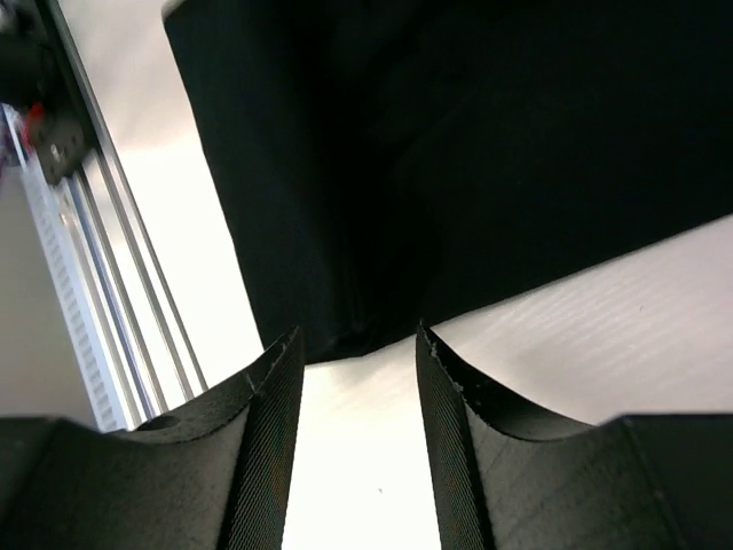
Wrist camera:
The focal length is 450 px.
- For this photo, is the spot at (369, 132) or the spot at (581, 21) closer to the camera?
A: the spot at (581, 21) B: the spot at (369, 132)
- A
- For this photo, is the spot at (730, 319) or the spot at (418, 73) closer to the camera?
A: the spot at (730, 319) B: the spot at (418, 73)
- A
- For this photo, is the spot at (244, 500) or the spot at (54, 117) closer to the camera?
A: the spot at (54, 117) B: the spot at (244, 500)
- B
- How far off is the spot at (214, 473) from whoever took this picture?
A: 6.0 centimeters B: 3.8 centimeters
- A
